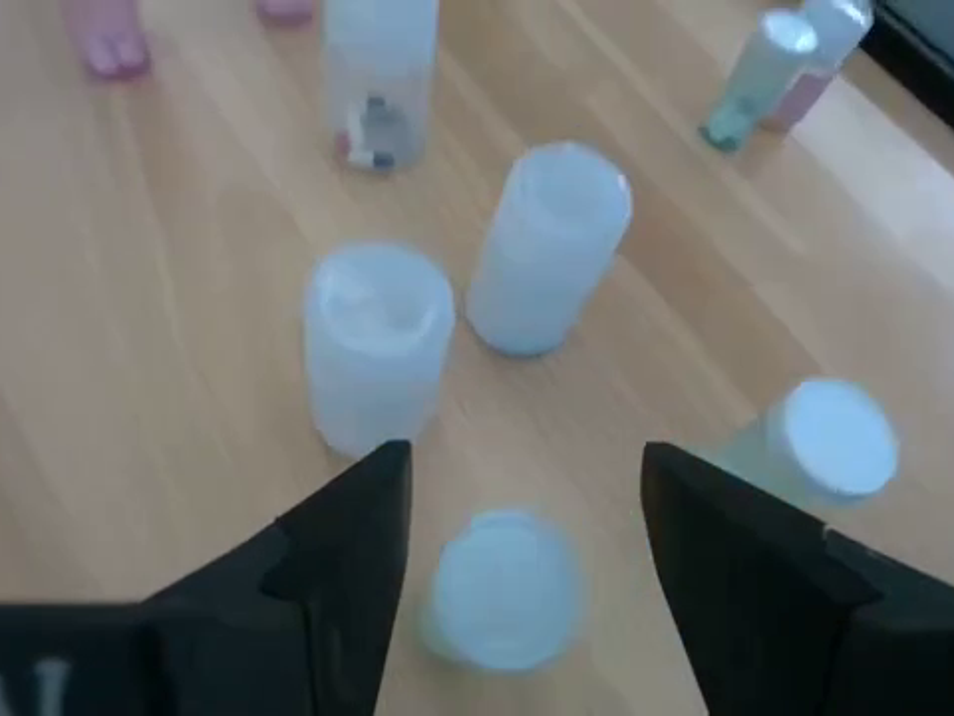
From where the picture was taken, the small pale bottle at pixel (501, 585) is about 4.5in away.
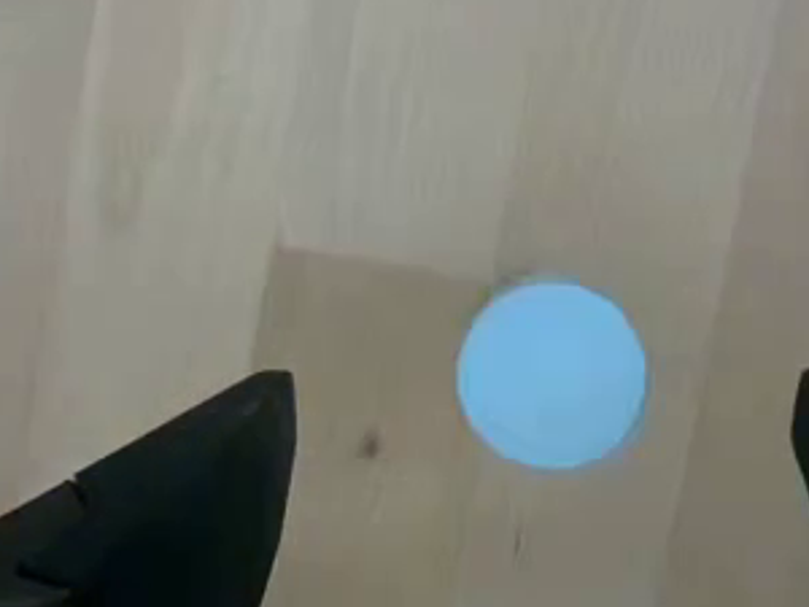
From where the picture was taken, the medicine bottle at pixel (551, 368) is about 4.8in away.
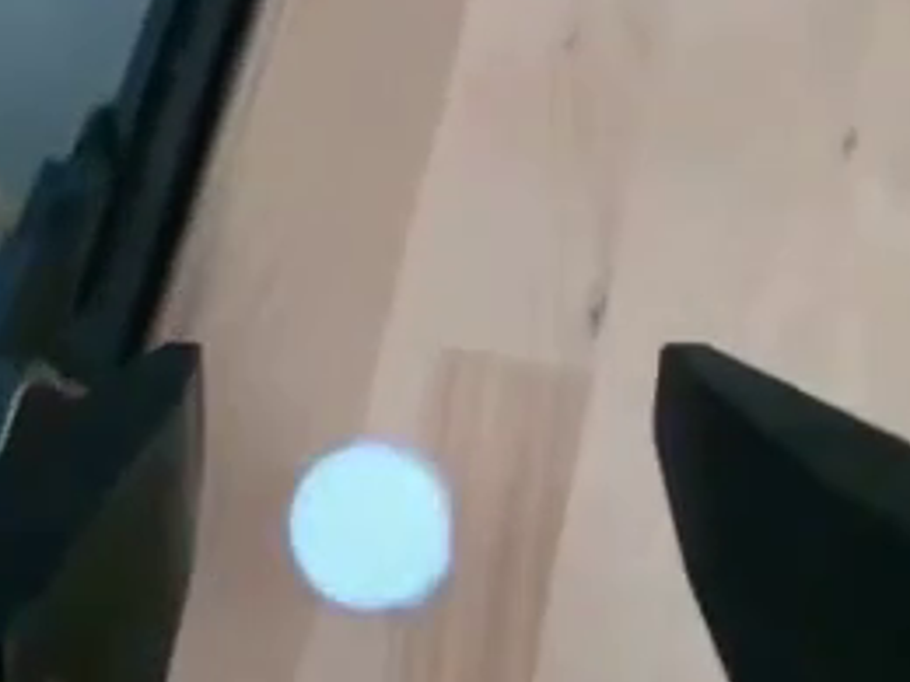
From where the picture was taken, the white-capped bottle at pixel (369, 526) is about 7.3in away.
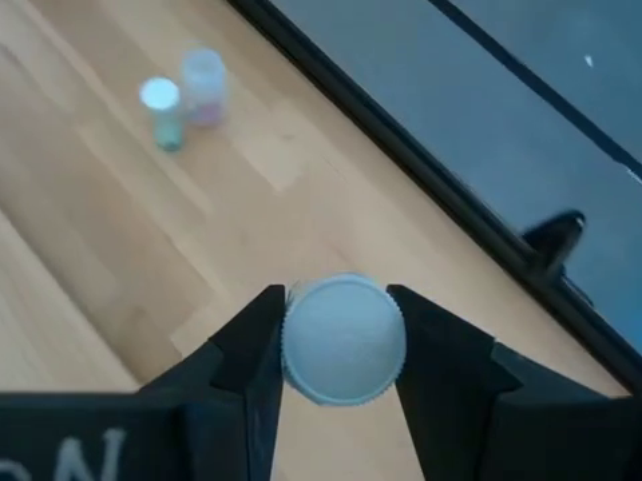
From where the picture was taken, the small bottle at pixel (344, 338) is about 3.3in away.
